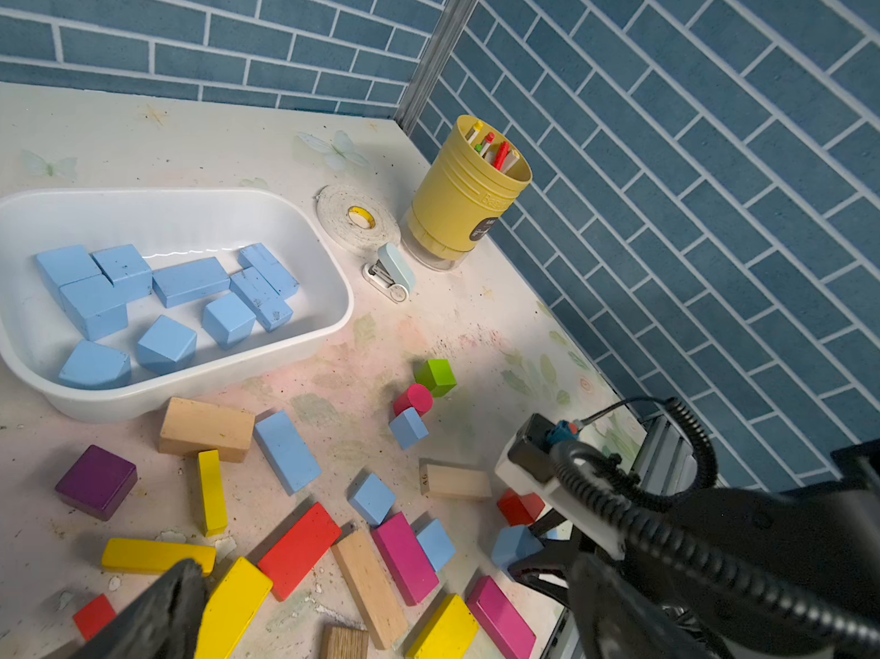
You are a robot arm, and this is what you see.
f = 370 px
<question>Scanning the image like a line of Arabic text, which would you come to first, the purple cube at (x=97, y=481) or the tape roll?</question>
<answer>the tape roll</answer>
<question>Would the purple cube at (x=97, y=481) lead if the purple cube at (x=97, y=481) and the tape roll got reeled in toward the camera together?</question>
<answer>yes</answer>
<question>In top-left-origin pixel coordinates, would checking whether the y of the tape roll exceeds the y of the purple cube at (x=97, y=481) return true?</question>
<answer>no</answer>
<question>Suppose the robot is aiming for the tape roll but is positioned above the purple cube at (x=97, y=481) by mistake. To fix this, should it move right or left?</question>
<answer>right</answer>
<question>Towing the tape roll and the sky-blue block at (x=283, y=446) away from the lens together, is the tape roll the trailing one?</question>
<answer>no</answer>
